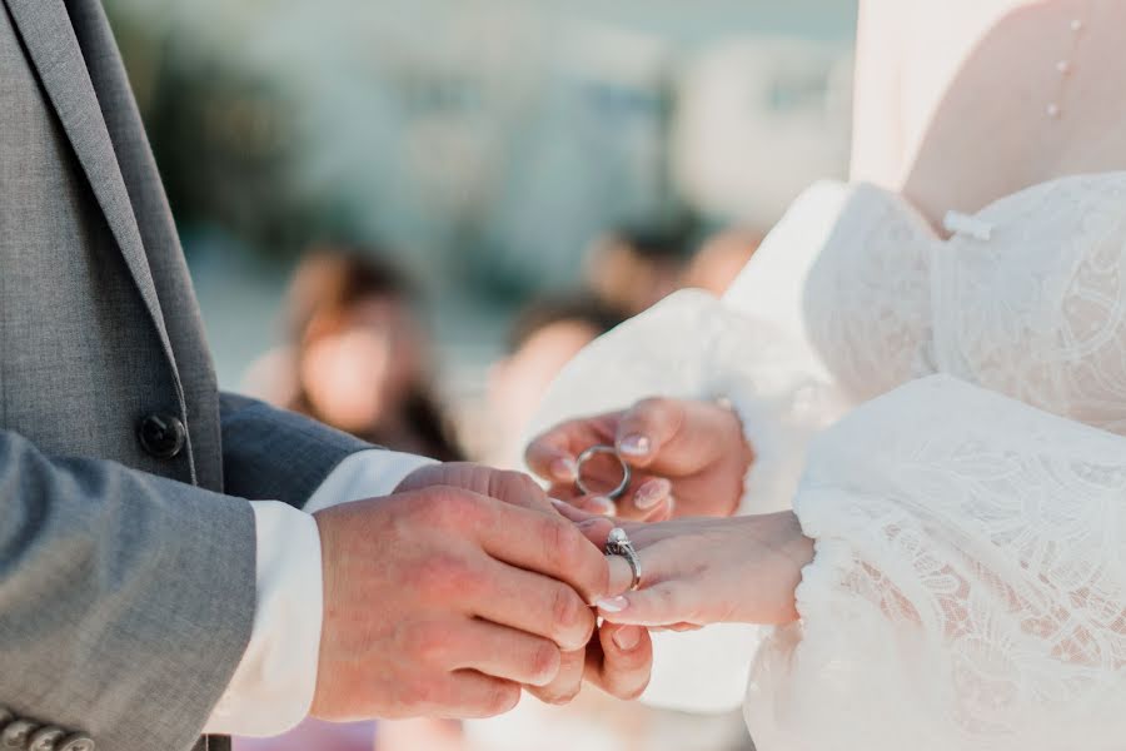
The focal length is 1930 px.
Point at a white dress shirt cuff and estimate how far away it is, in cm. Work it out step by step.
Location: (294, 600)
Edge pixels: (242, 735), (359, 452)
Apparent size = √((359 − 242)² + (735 − 452)²) = 306 px
Real size ≈ 11.2 cm
Distance from the camera = focal length × real size ÷ apparent size = 1930 × 11.2 ÷ 306 = 70.6 cm
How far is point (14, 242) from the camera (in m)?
0.735
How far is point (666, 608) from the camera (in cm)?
73.7
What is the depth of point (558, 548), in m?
0.750
